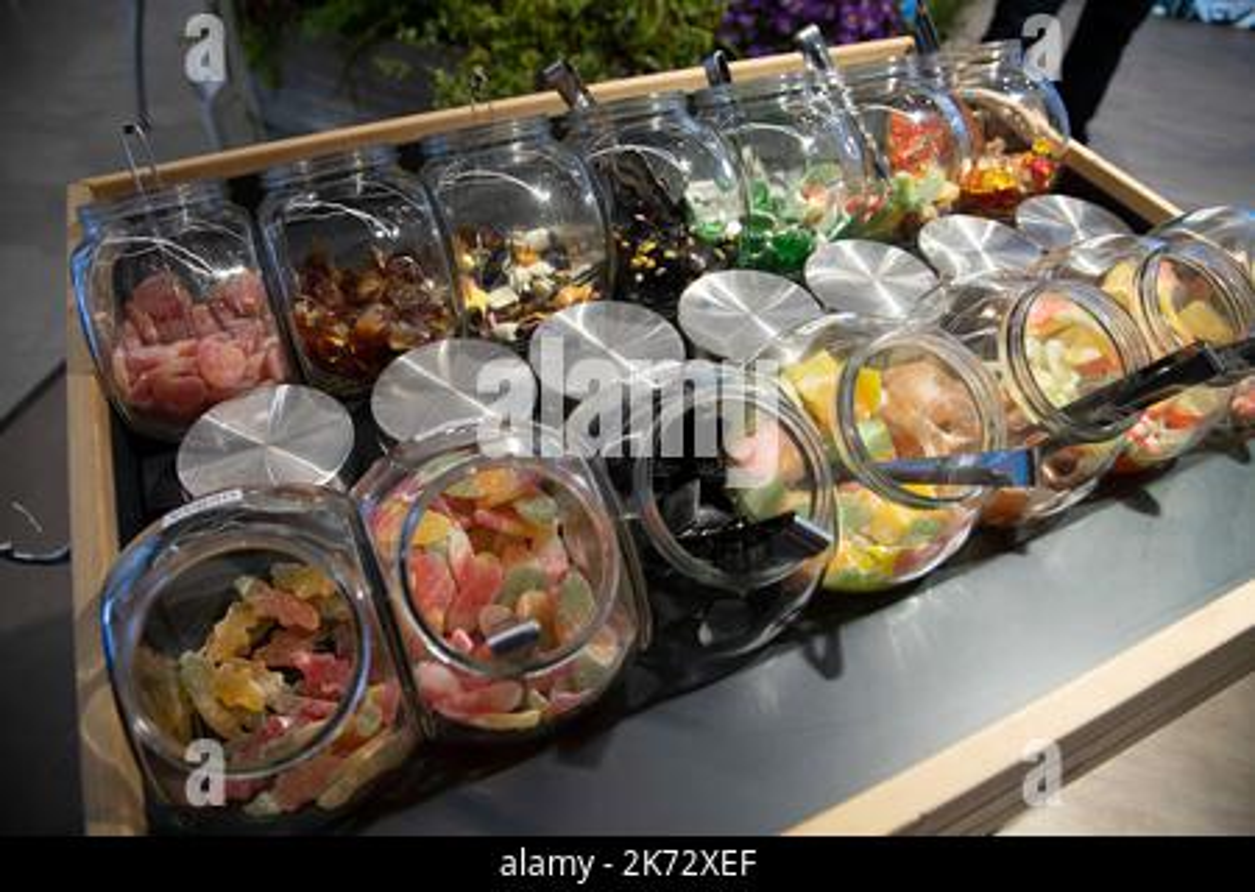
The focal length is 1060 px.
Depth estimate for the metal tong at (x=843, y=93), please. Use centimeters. Somewhere near 106.8 cm.
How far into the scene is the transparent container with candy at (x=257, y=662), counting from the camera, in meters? That's 0.669 m.
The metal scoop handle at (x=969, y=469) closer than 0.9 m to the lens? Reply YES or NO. YES
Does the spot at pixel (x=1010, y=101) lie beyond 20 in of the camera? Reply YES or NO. YES
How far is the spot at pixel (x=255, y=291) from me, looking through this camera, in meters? About 0.839 m.
